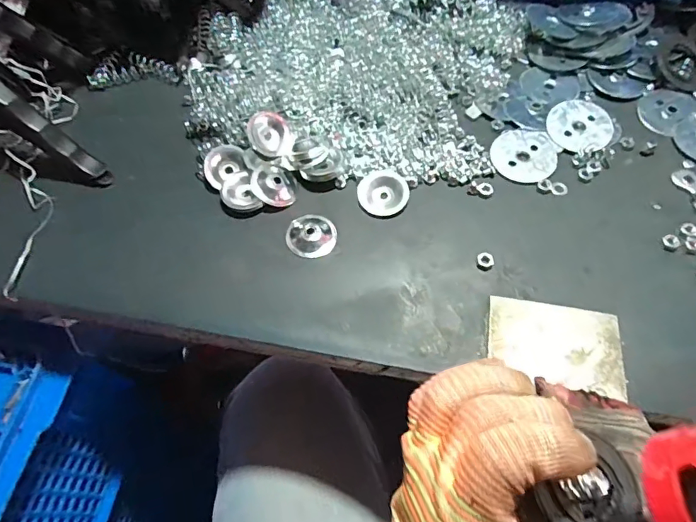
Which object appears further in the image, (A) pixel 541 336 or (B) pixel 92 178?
(B) pixel 92 178

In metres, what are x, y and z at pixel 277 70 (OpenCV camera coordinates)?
(-0.055, -0.149, 0.374)

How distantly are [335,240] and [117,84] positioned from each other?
0.820 ft

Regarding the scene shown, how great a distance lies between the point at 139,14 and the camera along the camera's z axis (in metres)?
0.386

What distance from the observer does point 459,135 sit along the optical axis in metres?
0.361

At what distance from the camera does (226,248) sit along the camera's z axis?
326 millimetres

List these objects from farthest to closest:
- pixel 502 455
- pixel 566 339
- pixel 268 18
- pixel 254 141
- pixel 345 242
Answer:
pixel 268 18 > pixel 254 141 > pixel 345 242 > pixel 566 339 > pixel 502 455

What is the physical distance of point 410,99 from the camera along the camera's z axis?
1.210ft

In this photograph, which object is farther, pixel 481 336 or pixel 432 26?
pixel 432 26

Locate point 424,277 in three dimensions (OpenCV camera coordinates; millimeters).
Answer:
(49, 10, 306)

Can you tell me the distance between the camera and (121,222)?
13.43 inches

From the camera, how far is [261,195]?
0.329 m

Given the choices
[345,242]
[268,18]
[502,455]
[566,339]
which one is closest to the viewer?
[502,455]

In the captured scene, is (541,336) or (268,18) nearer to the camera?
(541,336)

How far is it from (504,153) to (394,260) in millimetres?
124

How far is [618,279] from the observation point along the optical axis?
303mm

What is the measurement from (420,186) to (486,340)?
0.120 meters

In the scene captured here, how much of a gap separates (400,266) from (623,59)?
10.77 inches

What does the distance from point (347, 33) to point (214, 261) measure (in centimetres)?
21.7

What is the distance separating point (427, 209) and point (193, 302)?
167 millimetres

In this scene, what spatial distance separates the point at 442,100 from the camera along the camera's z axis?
372 millimetres

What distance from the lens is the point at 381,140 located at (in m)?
0.357

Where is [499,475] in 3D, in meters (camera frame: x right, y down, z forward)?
(0.055, 0.077, 0.172)
